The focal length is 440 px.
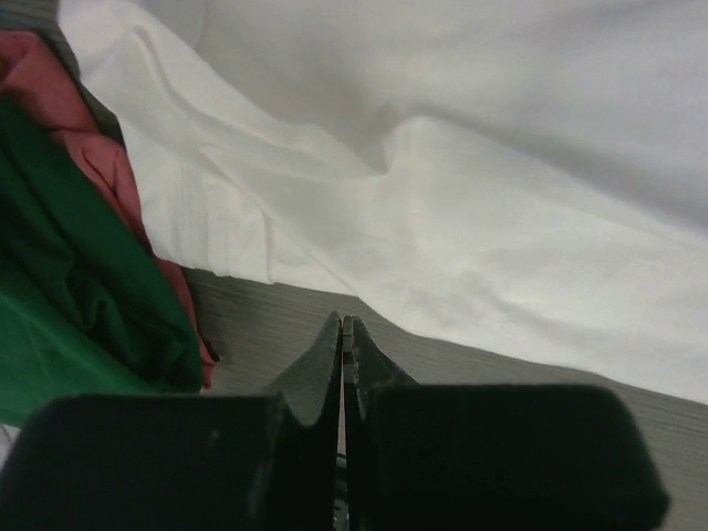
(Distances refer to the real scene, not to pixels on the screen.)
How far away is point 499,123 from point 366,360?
0.121 metres

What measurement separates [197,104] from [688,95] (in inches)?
6.97

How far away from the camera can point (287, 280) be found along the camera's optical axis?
0.746 feet

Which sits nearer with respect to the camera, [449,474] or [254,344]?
[449,474]

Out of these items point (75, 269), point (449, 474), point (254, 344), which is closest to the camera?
point (449, 474)

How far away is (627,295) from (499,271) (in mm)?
55

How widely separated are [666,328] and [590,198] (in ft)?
0.241

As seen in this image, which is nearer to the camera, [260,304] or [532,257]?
[532,257]

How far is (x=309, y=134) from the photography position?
164 millimetres

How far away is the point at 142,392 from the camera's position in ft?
0.734

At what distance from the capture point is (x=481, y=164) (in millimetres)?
175

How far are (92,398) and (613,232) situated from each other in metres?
0.193

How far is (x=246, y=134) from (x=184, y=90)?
0.027 metres

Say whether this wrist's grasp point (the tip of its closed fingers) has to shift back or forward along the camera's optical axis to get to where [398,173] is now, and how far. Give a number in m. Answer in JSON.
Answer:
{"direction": "forward", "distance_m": 0.040}

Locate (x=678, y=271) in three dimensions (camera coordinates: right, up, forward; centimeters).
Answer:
(13.2, -0.1, 17.5)

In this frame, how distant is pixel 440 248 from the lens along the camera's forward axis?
0.201m

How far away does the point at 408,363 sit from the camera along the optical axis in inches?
10.37

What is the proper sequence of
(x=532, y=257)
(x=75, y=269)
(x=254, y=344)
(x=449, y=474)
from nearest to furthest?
(x=449, y=474) → (x=532, y=257) → (x=75, y=269) → (x=254, y=344)

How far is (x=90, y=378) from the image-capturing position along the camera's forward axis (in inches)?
8.50

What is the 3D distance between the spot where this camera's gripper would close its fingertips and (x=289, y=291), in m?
0.113

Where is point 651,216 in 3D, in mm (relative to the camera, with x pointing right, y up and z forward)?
(118, 21, 172)

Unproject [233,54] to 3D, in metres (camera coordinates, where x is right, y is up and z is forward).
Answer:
(-0.052, 0.092, 0.185)

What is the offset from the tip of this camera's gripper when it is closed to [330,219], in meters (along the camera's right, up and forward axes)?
(-0.008, 0.040, 0.049)

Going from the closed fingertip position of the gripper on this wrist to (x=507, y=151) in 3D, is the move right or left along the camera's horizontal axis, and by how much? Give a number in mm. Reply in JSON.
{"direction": "right", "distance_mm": 64}

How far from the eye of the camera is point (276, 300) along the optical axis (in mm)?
263

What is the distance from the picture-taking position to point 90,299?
0.213 m

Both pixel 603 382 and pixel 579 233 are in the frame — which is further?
pixel 603 382
